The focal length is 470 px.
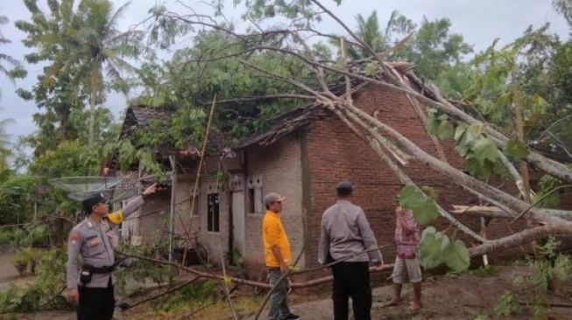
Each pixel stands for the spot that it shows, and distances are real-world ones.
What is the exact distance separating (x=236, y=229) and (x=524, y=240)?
7713 millimetres

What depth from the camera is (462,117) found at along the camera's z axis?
538 centimetres

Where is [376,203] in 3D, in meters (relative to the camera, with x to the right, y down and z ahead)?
(1.79, 0.86, 9.35)

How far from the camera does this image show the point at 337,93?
32.4 ft

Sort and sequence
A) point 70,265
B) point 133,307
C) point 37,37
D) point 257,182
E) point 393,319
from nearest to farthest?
point 70,265 < point 393,319 < point 133,307 < point 257,182 < point 37,37

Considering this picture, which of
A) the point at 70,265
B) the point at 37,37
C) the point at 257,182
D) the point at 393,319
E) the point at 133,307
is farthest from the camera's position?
the point at 37,37

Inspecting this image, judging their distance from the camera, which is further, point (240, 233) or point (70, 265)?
point (240, 233)

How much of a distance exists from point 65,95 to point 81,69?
2535 mm

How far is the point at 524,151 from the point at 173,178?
27.7ft

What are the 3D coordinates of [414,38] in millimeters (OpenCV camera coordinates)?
(6761, -6371, 24750)

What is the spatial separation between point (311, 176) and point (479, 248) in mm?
4960

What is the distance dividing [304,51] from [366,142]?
7.67 feet

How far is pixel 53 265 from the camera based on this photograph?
26.3 feet

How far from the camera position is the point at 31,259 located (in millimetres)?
12125

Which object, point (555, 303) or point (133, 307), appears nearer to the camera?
point (555, 303)

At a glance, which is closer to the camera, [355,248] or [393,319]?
[355,248]

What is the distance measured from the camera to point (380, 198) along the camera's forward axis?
944 cm

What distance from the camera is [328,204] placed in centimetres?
877

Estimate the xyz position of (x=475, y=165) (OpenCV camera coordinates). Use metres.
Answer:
(1.20, 0.04, 2.99)

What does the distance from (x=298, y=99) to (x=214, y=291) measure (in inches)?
172

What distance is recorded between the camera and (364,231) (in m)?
4.91

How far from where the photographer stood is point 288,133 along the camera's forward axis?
8.99 m

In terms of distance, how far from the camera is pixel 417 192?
9.91 feet
